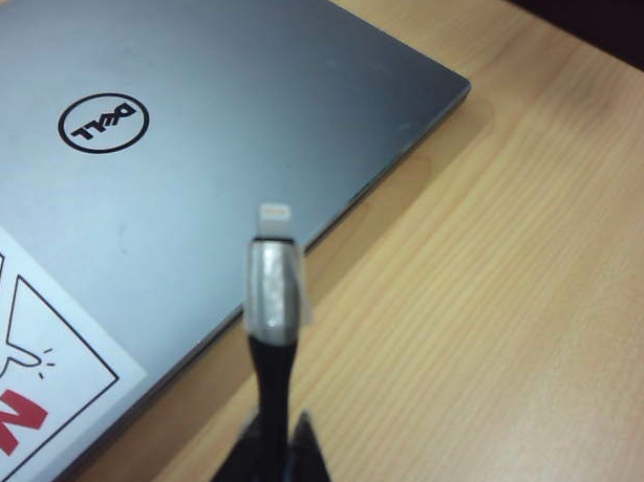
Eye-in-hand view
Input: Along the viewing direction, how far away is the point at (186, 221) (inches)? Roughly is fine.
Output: 8
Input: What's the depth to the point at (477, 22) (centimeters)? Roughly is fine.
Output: 34
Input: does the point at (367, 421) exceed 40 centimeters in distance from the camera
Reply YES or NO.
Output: NO.
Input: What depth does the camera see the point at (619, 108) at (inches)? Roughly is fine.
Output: 12
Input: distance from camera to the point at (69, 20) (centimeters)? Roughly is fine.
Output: 27
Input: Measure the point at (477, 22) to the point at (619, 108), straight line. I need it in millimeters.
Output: 112
